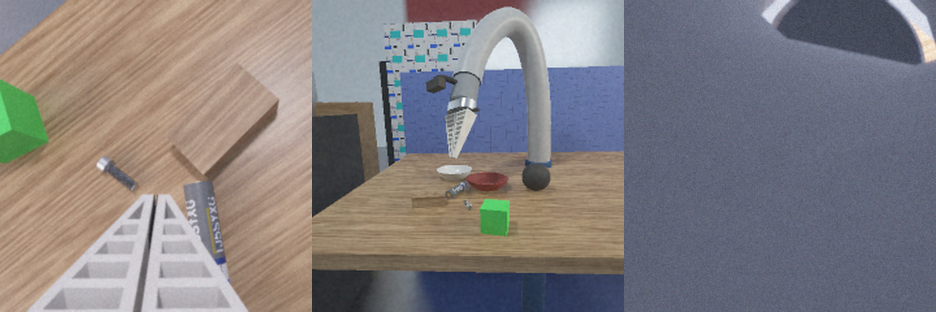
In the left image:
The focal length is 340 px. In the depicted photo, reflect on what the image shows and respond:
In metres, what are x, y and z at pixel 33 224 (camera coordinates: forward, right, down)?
(0.282, -0.098, 0.055)

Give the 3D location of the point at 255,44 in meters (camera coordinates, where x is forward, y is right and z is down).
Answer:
(0.250, 0.076, -0.084)

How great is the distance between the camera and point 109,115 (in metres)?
0.277

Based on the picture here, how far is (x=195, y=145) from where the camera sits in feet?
0.747

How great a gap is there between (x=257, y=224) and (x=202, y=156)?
6.1 centimetres

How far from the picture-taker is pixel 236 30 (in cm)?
25.6

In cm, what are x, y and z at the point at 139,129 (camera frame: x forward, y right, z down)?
(26.7, -1.2, -2.1)

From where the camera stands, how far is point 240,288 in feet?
0.742

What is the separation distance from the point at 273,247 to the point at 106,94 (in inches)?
6.83

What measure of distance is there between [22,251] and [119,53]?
0.179m

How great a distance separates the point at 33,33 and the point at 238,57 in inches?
7.31

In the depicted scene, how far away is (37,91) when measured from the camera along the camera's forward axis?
0.990 ft

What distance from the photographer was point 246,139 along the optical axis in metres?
0.237

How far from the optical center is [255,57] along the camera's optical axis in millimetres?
248

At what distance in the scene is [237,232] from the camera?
0.763 feet

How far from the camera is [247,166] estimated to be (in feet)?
0.780
